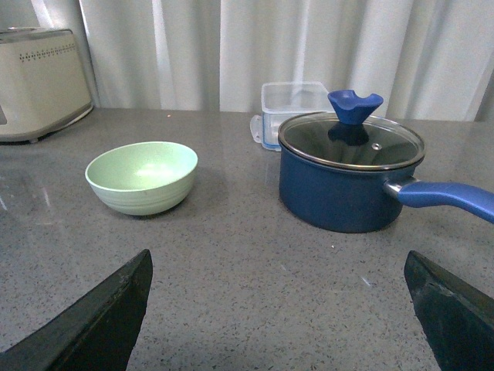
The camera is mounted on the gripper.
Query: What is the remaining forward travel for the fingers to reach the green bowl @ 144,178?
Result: 31.0 cm in the pointing direction.
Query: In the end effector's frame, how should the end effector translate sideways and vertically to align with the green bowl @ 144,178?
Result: It's 15.5 cm to the left and 13.5 cm down in the gripper's frame.
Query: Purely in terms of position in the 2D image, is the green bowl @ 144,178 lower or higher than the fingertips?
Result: In the 2D image, the green bowl @ 144,178 appears higher than the fingertips.
